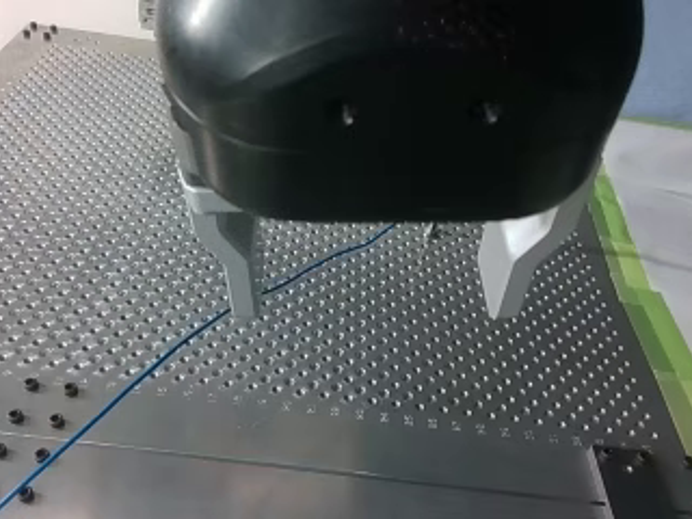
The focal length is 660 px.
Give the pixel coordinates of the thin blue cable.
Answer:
(122, 396)

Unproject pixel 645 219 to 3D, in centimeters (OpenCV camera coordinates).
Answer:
(37.1, -4.9, 83.3)

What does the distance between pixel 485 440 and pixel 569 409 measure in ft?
0.294

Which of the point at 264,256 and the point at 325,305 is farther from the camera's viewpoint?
the point at 264,256

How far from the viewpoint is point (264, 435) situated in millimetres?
498

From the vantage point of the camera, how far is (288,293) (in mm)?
626

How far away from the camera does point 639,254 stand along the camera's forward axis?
2.517 feet

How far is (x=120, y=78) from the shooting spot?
901mm

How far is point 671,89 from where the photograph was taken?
1.186 meters

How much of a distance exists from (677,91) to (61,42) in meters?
1.020

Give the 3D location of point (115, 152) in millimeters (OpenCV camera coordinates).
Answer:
(-269, -125, 763)

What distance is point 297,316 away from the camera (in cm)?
60.3

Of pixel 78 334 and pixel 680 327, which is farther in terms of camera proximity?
pixel 680 327

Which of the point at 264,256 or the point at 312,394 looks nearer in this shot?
the point at 312,394

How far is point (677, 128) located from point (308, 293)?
2.431ft

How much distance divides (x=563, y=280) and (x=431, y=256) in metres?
0.141

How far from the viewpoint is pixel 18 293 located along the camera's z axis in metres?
0.571

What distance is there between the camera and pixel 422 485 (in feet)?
1.597
